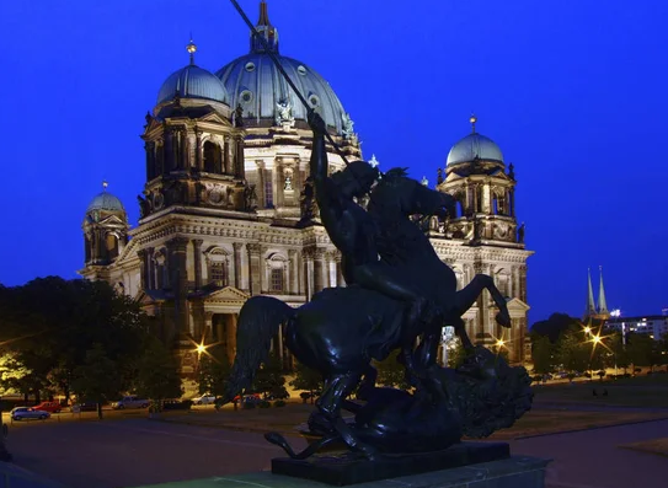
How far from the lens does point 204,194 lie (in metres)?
73.1

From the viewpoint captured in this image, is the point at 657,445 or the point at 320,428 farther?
the point at 657,445

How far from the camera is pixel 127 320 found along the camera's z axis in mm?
60659

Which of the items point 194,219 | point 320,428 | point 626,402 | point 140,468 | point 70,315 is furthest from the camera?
point 194,219

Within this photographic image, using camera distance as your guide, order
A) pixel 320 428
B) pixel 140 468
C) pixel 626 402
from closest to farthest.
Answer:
pixel 320 428, pixel 140 468, pixel 626 402

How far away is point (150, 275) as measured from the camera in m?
75.0

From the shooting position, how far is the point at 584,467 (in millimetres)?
22572

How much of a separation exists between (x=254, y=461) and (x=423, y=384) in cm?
1652

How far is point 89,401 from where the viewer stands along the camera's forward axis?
51.1 metres

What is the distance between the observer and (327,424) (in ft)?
29.8

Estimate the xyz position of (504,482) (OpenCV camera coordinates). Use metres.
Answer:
(1.95, 2.72, 9.20)

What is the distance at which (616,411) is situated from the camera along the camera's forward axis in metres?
41.9

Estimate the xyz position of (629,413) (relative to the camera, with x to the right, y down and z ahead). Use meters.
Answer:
(14.39, 8.27, 39.28)

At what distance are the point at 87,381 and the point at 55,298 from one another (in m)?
9.20

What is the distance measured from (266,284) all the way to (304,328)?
70.7 m

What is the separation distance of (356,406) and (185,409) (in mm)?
47397

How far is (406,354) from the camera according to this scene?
399 inches

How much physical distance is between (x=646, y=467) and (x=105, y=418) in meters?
34.7

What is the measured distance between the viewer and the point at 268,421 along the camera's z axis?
132 ft

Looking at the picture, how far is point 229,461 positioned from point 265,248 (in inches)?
2162

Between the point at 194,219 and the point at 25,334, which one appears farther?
the point at 194,219

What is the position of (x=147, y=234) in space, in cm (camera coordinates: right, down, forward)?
(-1763, -93, 7541)

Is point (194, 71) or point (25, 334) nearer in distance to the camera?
point (25, 334)
